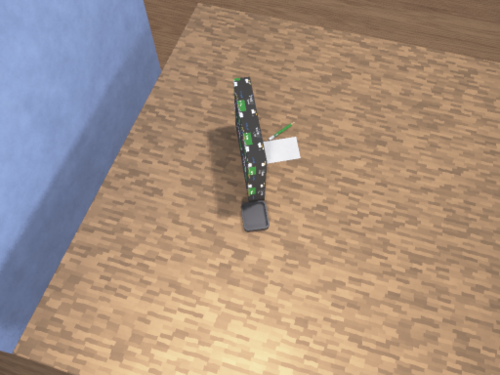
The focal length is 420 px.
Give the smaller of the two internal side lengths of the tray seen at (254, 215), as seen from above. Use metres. 0.05
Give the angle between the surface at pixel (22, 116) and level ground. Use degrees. 90
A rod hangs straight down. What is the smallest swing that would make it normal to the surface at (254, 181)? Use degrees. 90
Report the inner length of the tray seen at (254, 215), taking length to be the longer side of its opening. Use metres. 0.06
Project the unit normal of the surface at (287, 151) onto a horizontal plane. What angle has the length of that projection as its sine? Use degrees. 19
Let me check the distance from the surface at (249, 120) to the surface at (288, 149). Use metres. 0.19
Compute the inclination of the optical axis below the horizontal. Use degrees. 61
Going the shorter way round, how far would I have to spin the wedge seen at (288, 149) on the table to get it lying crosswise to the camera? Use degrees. 11
